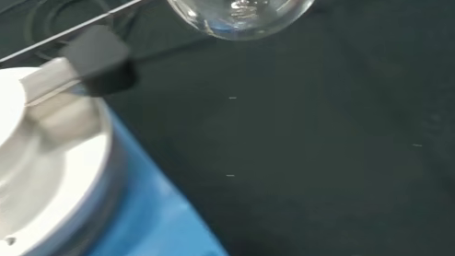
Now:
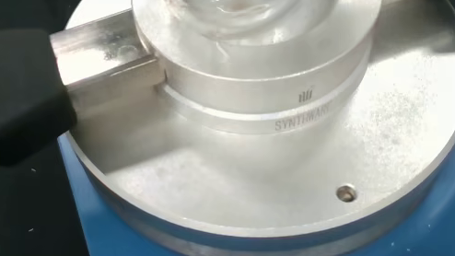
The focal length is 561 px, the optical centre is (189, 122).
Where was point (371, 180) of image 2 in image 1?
[31, 229]
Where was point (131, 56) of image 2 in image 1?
out of view
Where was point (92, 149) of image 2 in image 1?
out of view
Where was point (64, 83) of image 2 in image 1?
out of view
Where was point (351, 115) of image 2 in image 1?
[27, 191]
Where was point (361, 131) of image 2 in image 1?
[31, 199]
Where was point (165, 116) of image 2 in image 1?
out of view
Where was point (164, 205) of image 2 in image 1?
out of view
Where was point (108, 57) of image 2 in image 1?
out of view
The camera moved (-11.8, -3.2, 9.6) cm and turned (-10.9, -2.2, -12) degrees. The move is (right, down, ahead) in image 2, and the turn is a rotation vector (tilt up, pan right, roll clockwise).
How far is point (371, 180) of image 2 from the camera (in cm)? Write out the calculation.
In image 1: (31, 229)
Lens distortion: small
With the camera's turn undone = (31, 229) rotated by (10.9, 2.2, 12) degrees = (48, 89)
Parallax in x = 48 − 371 = -323 px
Pixels from centre = 48 − 189 = -141 px
Depth = (focal length × move right − pixels from centre × move ahead) / parallax = (561 × (-11.8) − (-141) × 9.6) / (-323) = (-6619.8 − (-1353.6)) / (-323) = -5266.2 / (-323) = 16.3 cm
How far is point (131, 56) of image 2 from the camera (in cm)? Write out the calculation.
In image 1: out of view, so can't triangulate
Depth ≈ 17.2 cm
